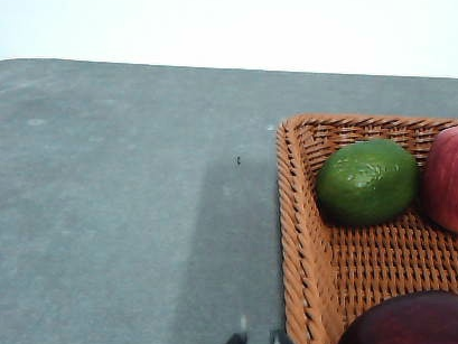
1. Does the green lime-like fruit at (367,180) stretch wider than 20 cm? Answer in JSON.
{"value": false}
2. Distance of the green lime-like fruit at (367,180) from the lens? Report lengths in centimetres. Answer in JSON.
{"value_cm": 33.0}
